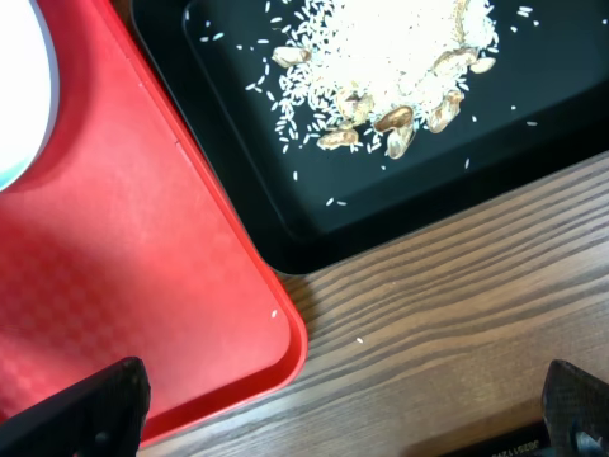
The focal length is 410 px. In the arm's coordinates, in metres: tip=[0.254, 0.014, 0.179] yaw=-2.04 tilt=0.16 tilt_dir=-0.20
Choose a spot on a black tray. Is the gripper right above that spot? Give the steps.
Black tray: pixel (600, 80)
Where the gripper would land: (358, 202)
Offset right in the image ~ 0.144 m
Offset up in the image ~ 0.078 m
Image right, in the arm's axes = (cos(yaw), sin(yaw)) = (cos(-2.04), sin(-2.04)) = (-0.452, -0.892)
Image up, in the arm's axes = (-sin(yaw), cos(yaw)) = (0.892, -0.452)
Move = offset right * image right + offset up * image up = 0.144 * (-0.452, -0.892) + 0.078 * (0.892, -0.452) = (0.004, -0.164) m
Goal = tip + move = (0.254, 0.014) + (0.004, -0.164) = (0.258, -0.150) m
Distance to move = sqrt(0.004**2 + (-0.164)**2) = 0.164 m
Lined up (within 0.02 m)? 0.164 >= 0.02, so no
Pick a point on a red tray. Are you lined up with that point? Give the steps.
Red tray: pixel (104, 268)
Where the gripper would land: (358, 202)
Offset right in the image ~ -0.188 m
Offset up in the image ~ -0.055 m
Image right, in the arm's axes = (cos(yaw), sin(yaw)) = (cos(-2.04), sin(-2.04)) = (-0.452, -0.892)
Image up, in the arm's axes = (-sin(yaw), cos(yaw)) = (0.892, -0.452)
Move = offset right * image right + offset up * image up = -0.188 * (-0.452, -0.892) + (-0.055) * (0.892, -0.452) = (0.036, 0.193) m
Goal = tip + move = (0.254, 0.014) + (0.036, 0.193) = (0.290, 0.207) m
Distance to move = sqrt(0.036**2 + 0.193**2) = 0.196 m
Lined up (within 0.02 m)? 0.196 >= 0.02, so no
